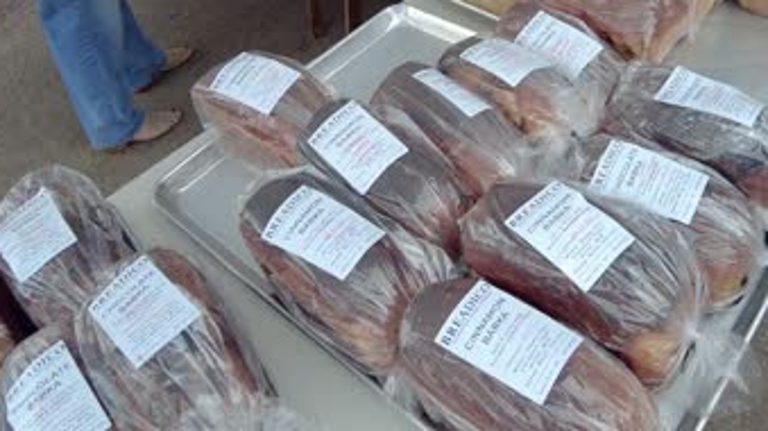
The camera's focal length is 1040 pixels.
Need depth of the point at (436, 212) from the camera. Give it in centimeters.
Close to 84.7 centimetres.
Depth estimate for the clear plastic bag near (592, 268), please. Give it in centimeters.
The clear plastic bag near (592, 268) sits about 76.6 centimetres away.
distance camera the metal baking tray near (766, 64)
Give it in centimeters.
Close to 111.9 centimetres.
